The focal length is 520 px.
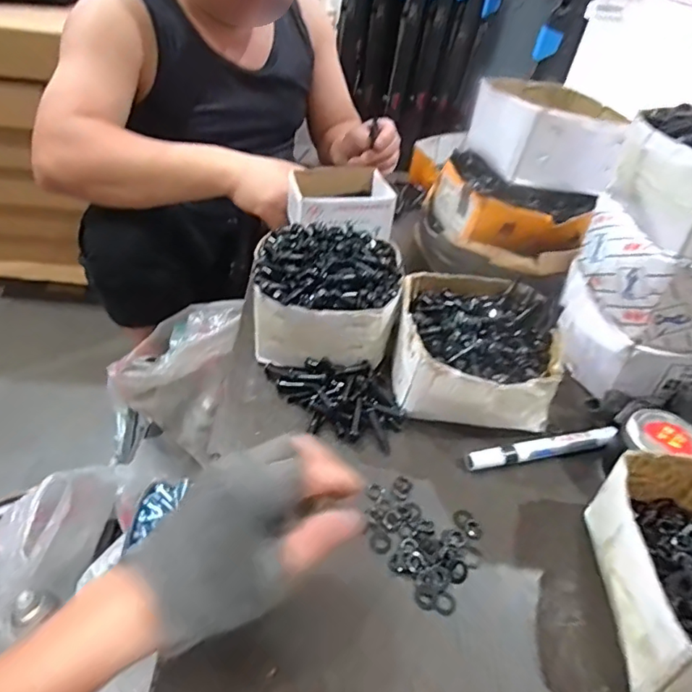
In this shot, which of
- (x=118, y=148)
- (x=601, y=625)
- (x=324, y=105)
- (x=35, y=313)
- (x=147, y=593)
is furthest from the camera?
(x=35, y=313)

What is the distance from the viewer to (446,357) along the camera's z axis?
46.6 centimetres

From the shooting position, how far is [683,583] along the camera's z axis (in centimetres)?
36.6

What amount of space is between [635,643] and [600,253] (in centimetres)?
31.3

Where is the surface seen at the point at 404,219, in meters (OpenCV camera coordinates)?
(0.090, -0.200, 0.807)

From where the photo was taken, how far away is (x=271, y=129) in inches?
36.48

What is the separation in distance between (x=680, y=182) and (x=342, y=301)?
0.918 ft

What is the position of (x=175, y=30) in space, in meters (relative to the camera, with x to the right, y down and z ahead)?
(-0.270, -0.501, 0.774)

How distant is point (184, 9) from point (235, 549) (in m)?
0.810

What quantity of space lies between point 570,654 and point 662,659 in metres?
0.062

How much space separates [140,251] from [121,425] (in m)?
0.586

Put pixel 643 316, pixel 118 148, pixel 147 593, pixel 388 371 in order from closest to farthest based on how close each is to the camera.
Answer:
pixel 147 593, pixel 643 316, pixel 388 371, pixel 118 148

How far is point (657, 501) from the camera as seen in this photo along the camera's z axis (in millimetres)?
415

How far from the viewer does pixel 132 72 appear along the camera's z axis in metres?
0.751

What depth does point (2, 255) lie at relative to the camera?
1.409 meters

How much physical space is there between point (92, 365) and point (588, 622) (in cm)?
130.5

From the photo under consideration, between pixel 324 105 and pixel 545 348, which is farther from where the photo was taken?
pixel 324 105

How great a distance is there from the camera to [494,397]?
44.2 centimetres

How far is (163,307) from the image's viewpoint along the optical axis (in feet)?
2.706

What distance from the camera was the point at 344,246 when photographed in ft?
1.677

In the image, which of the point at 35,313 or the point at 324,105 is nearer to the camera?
the point at 324,105

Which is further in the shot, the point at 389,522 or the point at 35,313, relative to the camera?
the point at 35,313

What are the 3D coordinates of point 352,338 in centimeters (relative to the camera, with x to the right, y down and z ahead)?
(0.5, -0.9, 49.2)
